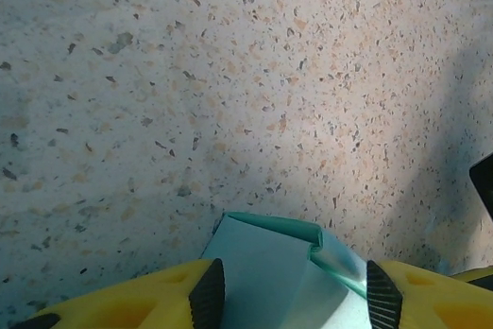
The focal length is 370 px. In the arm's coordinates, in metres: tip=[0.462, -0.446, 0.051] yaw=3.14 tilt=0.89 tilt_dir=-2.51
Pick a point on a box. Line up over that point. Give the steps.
Box: pixel (272, 296)
Where the gripper would land: (296, 278)
Gap right in the picture ≈ -0.009 m
Gap up in the picture ≈ -0.002 m
Picture right, in the arm's axes = (cos(yaw), sin(yaw)) = (cos(3.14), sin(3.14)) = (-1.000, 0.002)
Picture up, in the arm's axes = (-sin(yaw), cos(yaw)) = (-0.002, -1.000)
Move = gap right × picture right + gap up × picture up = -0.009 × (-1.000, 0.002) + (-0.002) × (-0.002, -1.000) = (0.009, 0.002) m
Goal = tip + move = (0.462, -0.446) + (0.009, 0.002) = (0.471, -0.444) m
Length of the move = √(0.009² + 0.002²) = 0.009 m
Already lined up (within 0.02 m)? 0.009 < 0.02, so yes
